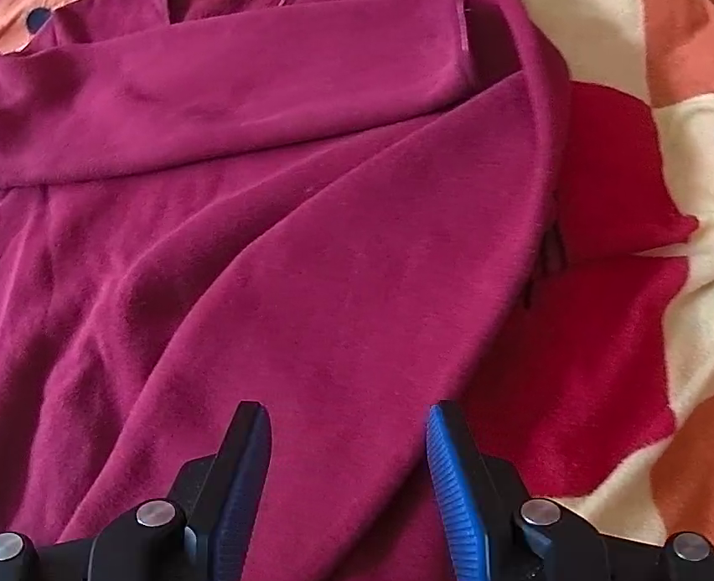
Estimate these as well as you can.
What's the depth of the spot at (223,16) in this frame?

roughly 29.6 cm

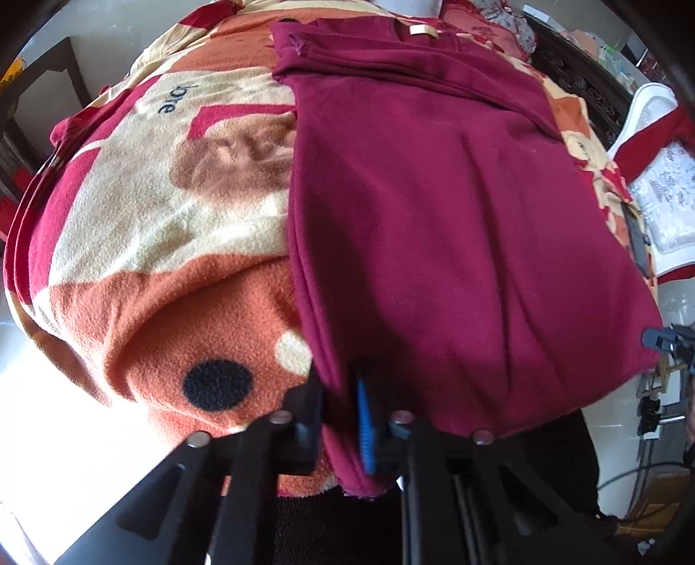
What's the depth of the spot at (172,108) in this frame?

roughly 16.3 cm

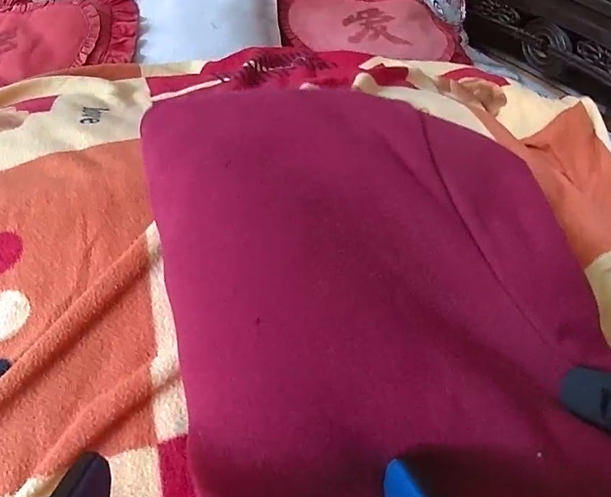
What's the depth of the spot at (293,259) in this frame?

roughly 14.4 cm

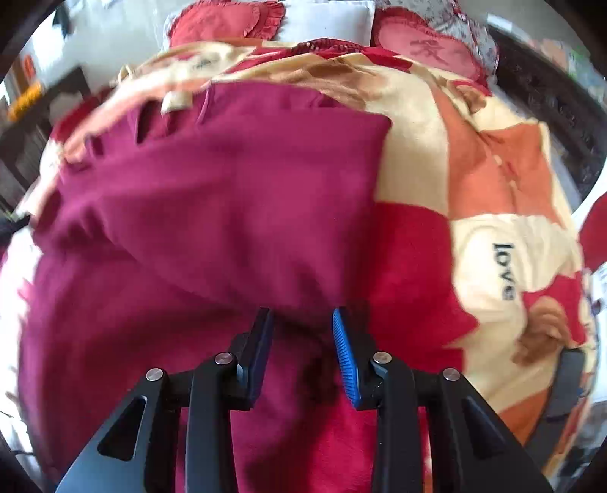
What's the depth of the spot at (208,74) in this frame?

roughly 23.7 cm

